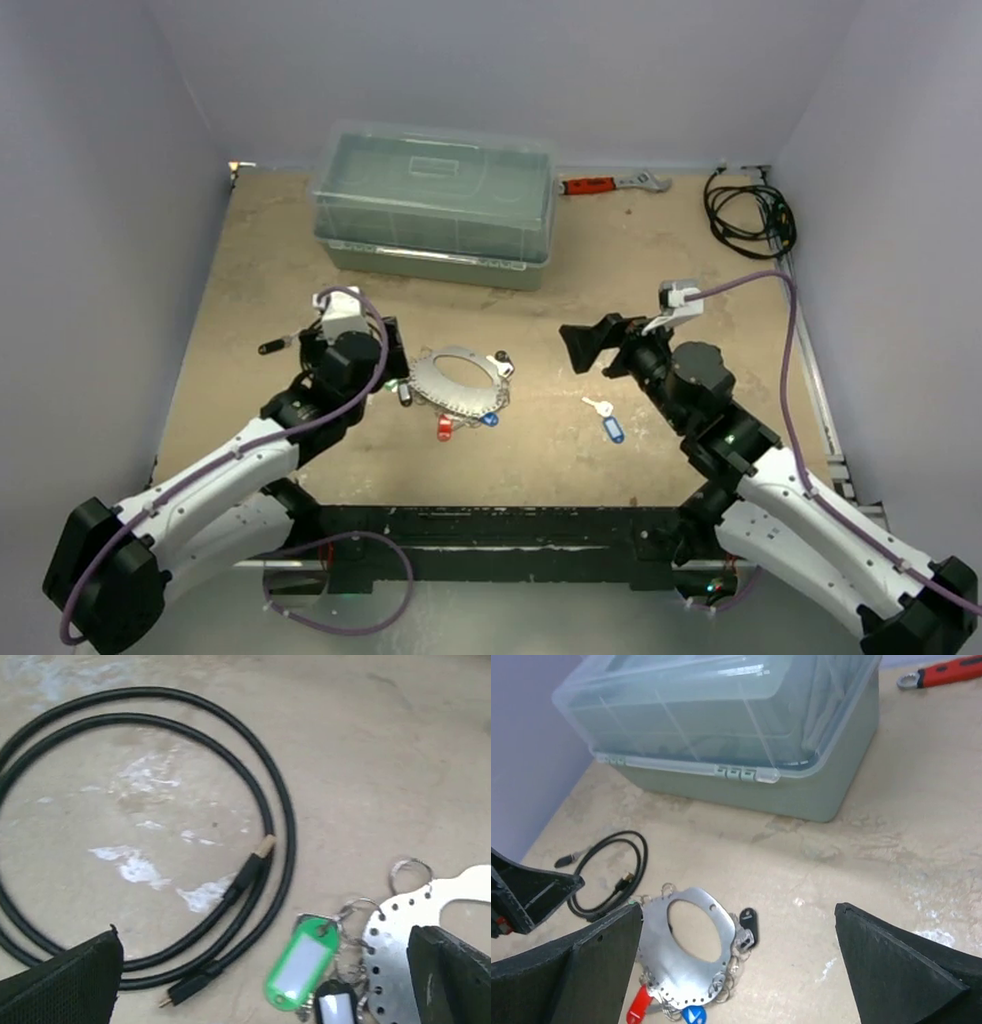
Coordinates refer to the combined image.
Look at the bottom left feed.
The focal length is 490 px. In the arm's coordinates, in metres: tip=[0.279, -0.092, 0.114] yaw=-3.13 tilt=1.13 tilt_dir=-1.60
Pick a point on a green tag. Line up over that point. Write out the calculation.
Green tag: at (301, 963)
Where the gripper would land: (260, 959)
Error right in the picture ≈ 0.020 m
Error up in the picture ≈ -0.003 m
Picture right, in the arm's axes = (cos(yaw), sin(yaw)) = (cos(-3.13), sin(-3.13)) = (-1.000, -0.012)
Picture up, in the arm's axes = (-sin(yaw), cos(yaw)) = (0.012, -1.000)
Move = error right * picture right + error up * picture up = 0.020 * (-1.000, -0.012) + (-0.003) * (0.012, -1.000) = (-0.020, 0.003) m
New position = tip + move = (0.279, -0.092) + (-0.020, 0.003) = (0.259, -0.089) m
Length of the move = sqrt((-0.020)^2 + 0.003^2) = 0.02022 m
Already lined up (within 0.02 m)? 0.02022 >= 0.02, so no
